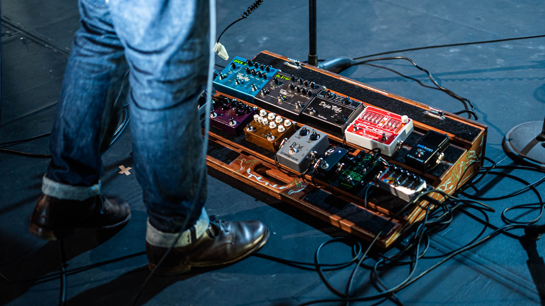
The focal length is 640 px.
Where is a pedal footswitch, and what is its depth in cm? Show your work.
Pixel: (378, 130)
Edges: (345, 130), (413, 129)
Apparent span = √((413 − 345)² + (130 − 129)²) = 68 px
Physical span ≈ 16.7 cm
Depth = focal length × physical span ÷ apparent span = 640 × 16.7 ÷ 68 = 157.2 cm
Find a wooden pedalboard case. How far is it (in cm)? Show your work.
Pixel: (337, 199)
Edges: (209, 153), (481, 164)
Apparent span = √((481 − 209)² + (164 − 153)²) = 272 px
Physical span ≈ 67.0 cm
Depth = focal length × physical span ÷ apparent span = 640 × 67.0 ÷ 272 = 157.6 cm
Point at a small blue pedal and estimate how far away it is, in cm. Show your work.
Pixel: (243, 79)
Edges: (213, 85), (277, 71)
Apparent span = √((277 − 213)² + (85 − 71)²) = 66 px
Physical span ≈ 18.3 cm
Depth = focal length × physical span ÷ apparent span = 640 × 18.3 ÷ 66 = 177.5 cm
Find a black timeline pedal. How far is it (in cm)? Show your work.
Pixel: (286, 95)
Edges: (253, 98), (322, 88)
Apparent span = √((322 − 253)² + (98 − 88)²) = 70 px
Physical span ≈ 18.8 cm
Depth = focal length × physical span ÷ apparent span = 640 × 18.8 ÷ 70 = 171.9 cm
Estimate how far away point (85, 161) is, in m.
1.33
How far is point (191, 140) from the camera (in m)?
1.22
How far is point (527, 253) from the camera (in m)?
1.41
